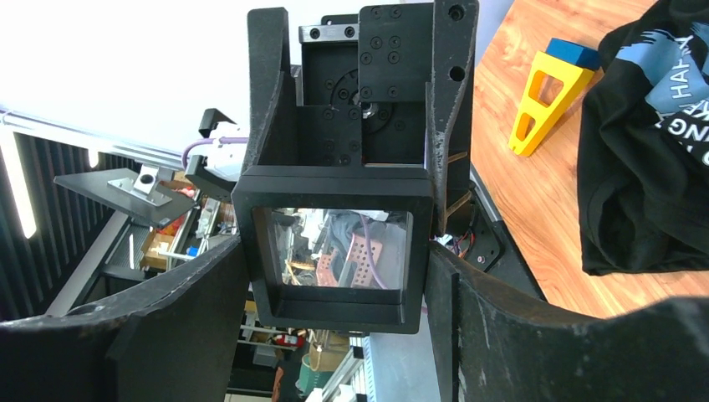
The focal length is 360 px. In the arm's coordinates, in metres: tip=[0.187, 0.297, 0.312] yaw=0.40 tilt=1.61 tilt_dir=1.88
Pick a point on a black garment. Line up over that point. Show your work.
Black garment: at (643, 148)
Where the gripper would land: (336, 242)
Offset right in the image ~ 0.038 m
Offset up in the image ~ 0.140 m
Image right, in the arm's axes = (cos(yaw), sin(yaw)) = (cos(0.40), sin(0.40)) = (0.921, 0.389)
Image up, in the arm's axes = (-sin(yaw), cos(yaw)) = (-0.389, 0.921)
Move = offset right * image right + offset up * image up = 0.038 * (0.921, 0.389) + 0.140 * (-0.389, 0.921) = (-0.019, 0.144) m
Target = tip + move = (0.187, 0.297) + (-0.019, 0.144) = (0.168, 0.441) m
Distance to move = sqrt((-0.019)**2 + 0.144**2) = 0.145 m
Lined up already (within 0.02 m)? 0.145 >= 0.02, so no
